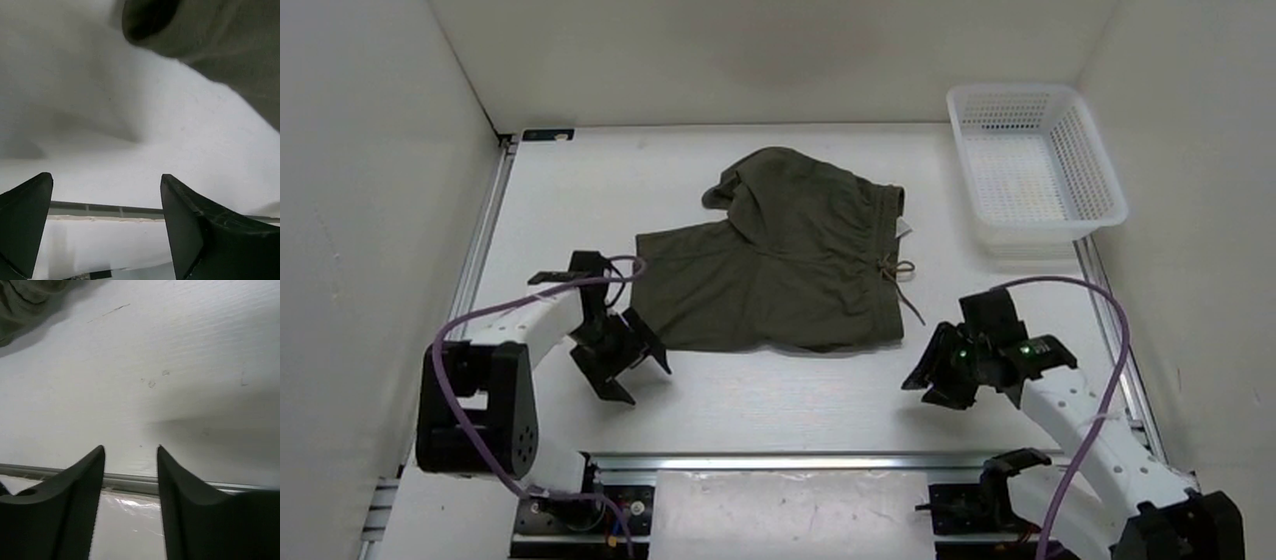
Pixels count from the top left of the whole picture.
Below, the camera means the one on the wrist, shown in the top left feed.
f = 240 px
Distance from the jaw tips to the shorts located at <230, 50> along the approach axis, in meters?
Around 0.023 m.

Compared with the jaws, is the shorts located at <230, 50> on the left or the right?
Right.

